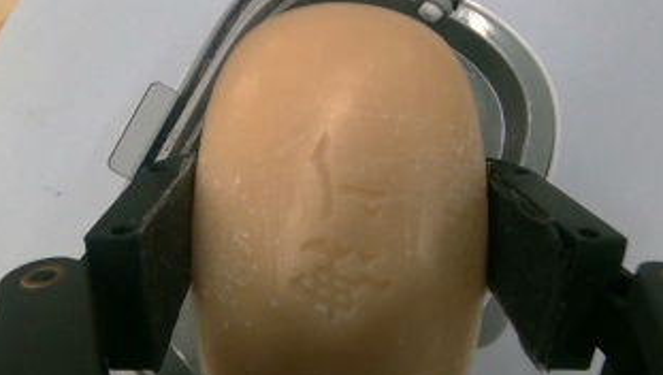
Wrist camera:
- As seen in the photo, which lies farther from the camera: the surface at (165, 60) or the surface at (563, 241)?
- the surface at (165, 60)
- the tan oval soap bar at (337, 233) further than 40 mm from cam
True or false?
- true
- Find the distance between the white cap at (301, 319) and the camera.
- no white cap in this image
